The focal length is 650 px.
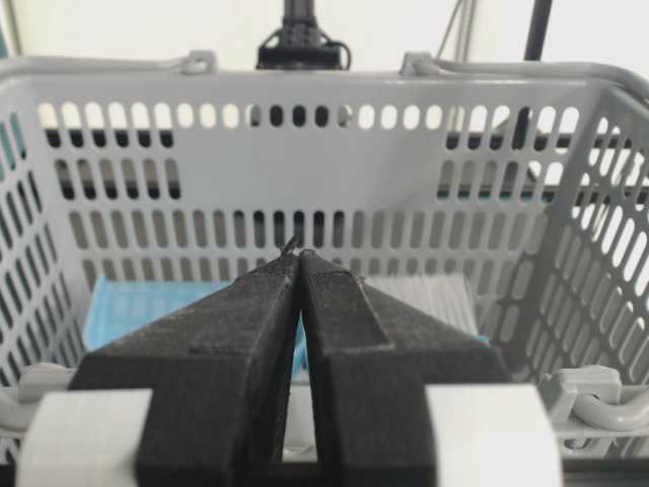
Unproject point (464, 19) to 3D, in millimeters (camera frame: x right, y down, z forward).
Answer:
(292, -421, 1235)

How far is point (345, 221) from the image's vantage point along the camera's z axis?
52.8 cm

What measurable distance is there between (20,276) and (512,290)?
0.395m

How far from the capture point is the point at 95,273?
540 mm

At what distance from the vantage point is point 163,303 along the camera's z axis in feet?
1.619

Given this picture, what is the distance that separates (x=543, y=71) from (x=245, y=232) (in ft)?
0.844

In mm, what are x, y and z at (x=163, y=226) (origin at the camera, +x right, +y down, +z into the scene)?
(-125, -11, 543)

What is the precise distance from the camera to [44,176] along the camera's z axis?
1.591 feet

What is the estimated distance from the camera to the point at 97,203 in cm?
51.3

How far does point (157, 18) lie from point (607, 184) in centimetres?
93.4

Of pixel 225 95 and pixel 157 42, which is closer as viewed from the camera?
pixel 225 95

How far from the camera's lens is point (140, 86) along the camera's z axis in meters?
0.460

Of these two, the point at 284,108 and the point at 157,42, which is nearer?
the point at 284,108

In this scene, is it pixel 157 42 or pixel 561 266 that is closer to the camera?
pixel 561 266

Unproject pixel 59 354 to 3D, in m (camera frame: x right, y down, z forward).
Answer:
(-0.198, 0.090, 0.503)

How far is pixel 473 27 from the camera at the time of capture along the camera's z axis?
124.5 cm

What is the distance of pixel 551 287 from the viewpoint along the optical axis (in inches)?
20.53

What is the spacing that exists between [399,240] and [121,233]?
0.235m

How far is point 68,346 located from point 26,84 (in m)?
0.206

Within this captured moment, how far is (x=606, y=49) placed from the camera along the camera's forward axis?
131.9cm

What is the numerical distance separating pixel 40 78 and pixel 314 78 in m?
0.193
